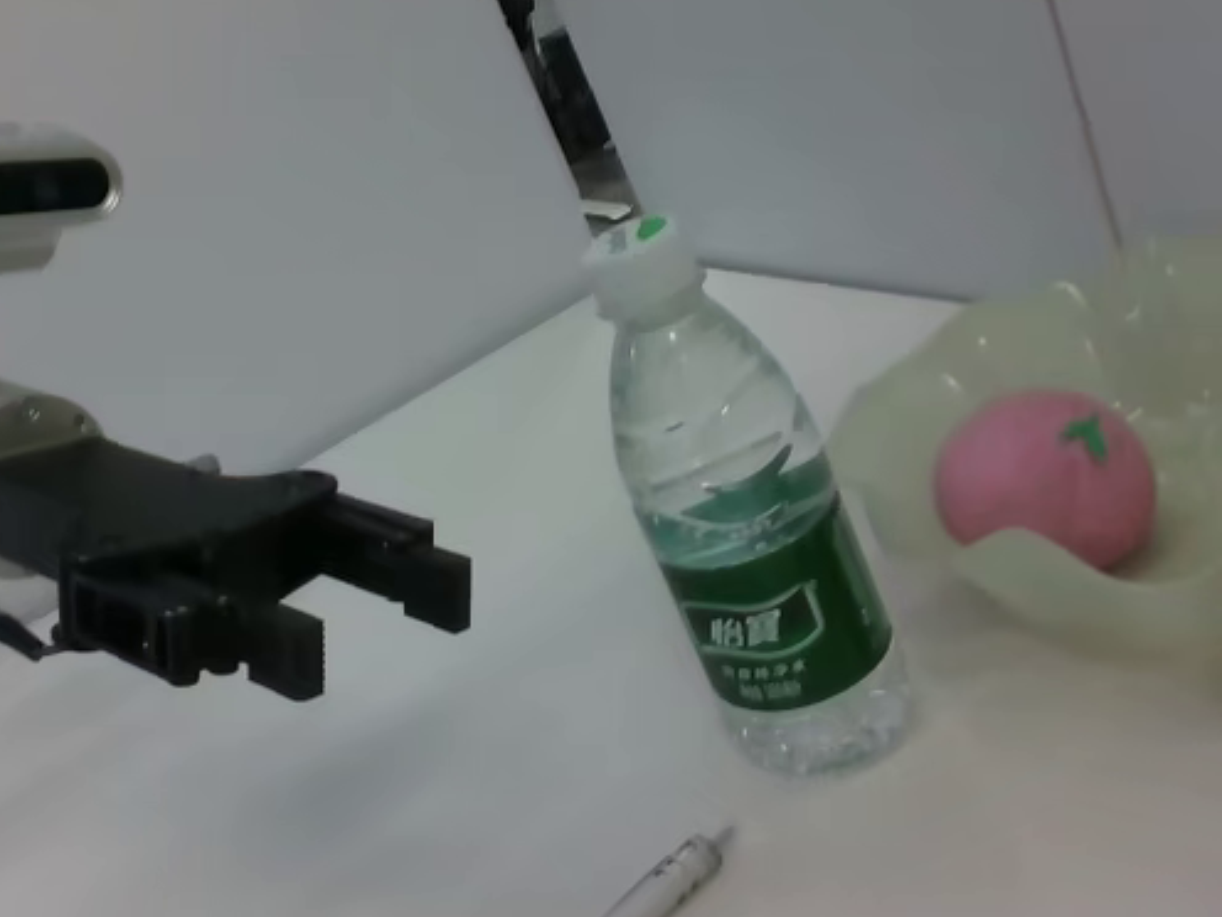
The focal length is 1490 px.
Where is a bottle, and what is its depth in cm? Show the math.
Position in the image: (742, 526)
Endpoints: (621, 223), (851, 765)
Size in the image = sqrt((851 - 621)^2 + (765 - 223)^2) = 589 px
Actual size: about 18.4 cm
Depth = focal length * actual size / size in the image = 1490 * 18.4 / 589 = 46.5 cm
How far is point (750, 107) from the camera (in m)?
0.815
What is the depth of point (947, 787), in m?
0.445
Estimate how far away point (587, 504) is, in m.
0.716
